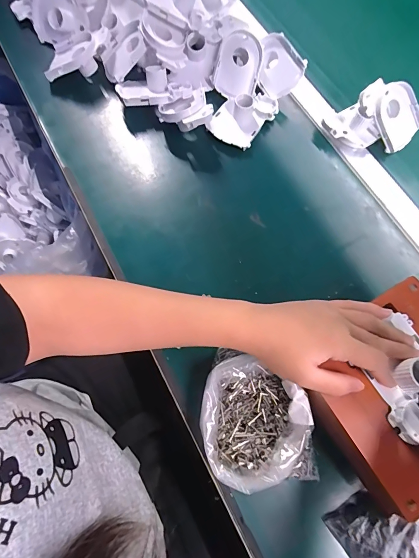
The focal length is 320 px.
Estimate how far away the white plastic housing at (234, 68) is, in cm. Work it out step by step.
Edges: (245, 30), (229, 98)
True size ≈ 10.3 cm
Size in the image = √((245 − 229)² + (98 − 30)²) = 70 px
Depth = focal length × true size / size in the image = 320 × 10.3 / 70 = 47.1 cm
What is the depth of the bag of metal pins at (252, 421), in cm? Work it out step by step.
Edges: (249, 356), (249, 494)
True size ≈ 13.3 cm
Size in the image = 494 − 356 = 138 px
Depth = focal length × true size / size in the image = 320 × 13.3 / 138 = 30.8 cm
